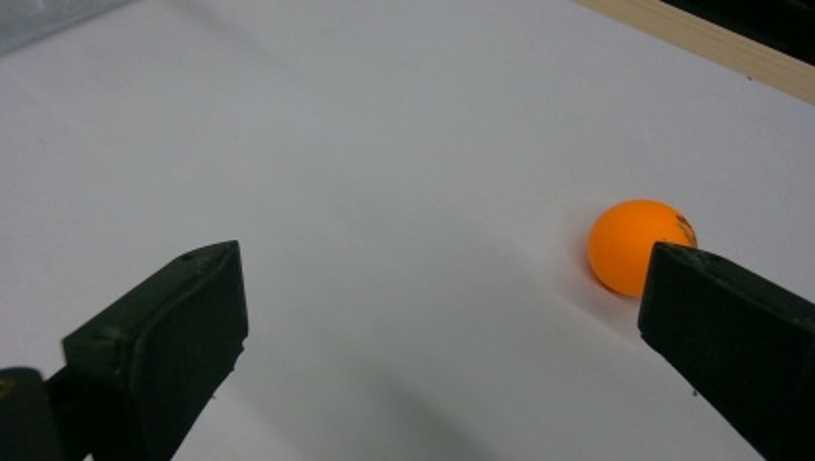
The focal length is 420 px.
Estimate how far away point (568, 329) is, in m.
0.172
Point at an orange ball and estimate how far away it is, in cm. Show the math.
Pixel: (641, 223)
Edges: (598, 276), (672, 208)
Span in the image = √((672 − 598)² + (276 − 208)²) = 100 px
Actual span ≈ 3.8 cm
Distance = focal length × actual span ÷ span in the image = 420 × 3.8 ÷ 100 = 16.0 cm
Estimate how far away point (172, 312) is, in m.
0.063
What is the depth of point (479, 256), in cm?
18.6
